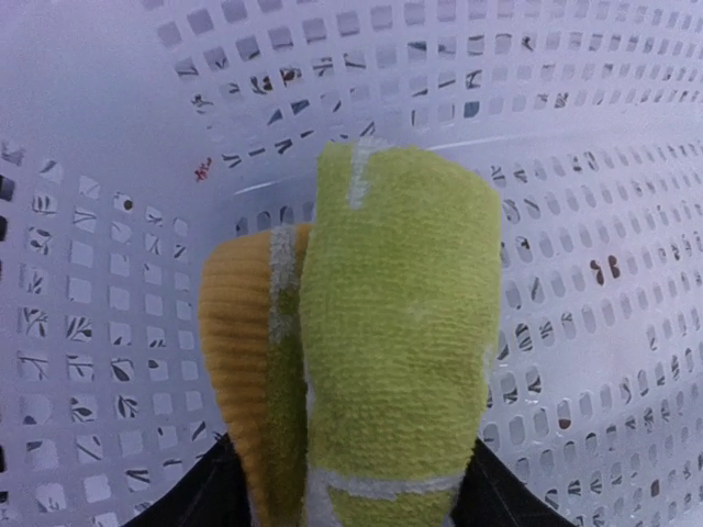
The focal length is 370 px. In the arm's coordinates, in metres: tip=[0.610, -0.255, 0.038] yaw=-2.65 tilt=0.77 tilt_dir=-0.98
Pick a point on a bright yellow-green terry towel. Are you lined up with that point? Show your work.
Bright yellow-green terry towel: pixel (399, 282)
Spot straight below the gripper: (349, 447)
Gap right in the picture ~ 0.014 m
Gap up in the picture ~ 0.038 m
Picture right, in the arm's axes = (cos(yaw), sin(yaw)) = (cos(-2.65), sin(-2.65)) = (-0.882, -0.472)
Picture up, in the arm's axes = (-sin(yaw), cos(yaw)) = (0.472, -0.882)
Move = gap right * picture right + gap up * picture up = 0.014 * (-0.882, -0.472) + 0.038 * (0.472, -0.882) = (0.006, -0.040) m
Goal = tip + move = (0.610, -0.255) + (0.006, -0.040) = (0.616, -0.295) m
Distance to move = sqrt(0.006**2 + (-0.040)**2) = 0.040 m
Lined up (within 0.02 m)? 0.040 >= 0.02, so no
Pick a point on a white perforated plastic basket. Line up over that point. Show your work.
White perforated plastic basket: pixel (565, 99)
Spot straight below the gripper: (349, 447)
Gap right in the picture ~ 0.094 m
Gap up in the picture ~ 0.130 m
Picture right, in the arm's axes = (cos(yaw), sin(yaw)) = (cos(-2.65), sin(-2.65)) = (-0.882, -0.472)
Picture up, in the arm's axes = (-sin(yaw), cos(yaw)) = (0.472, -0.882)
Move = gap right * picture right + gap up * picture up = 0.094 * (-0.882, -0.472) + 0.130 * (0.472, -0.882) = (-0.022, -0.159) m
Goal = tip + move = (0.610, -0.255) + (-0.022, -0.159) = (0.588, -0.414) m
Distance to move = sqrt((-0.022)**2 + (-0.159)**2) = 0.161 m
Lined up already (within 0.02 m)? 0.161 >= 0.02, so no
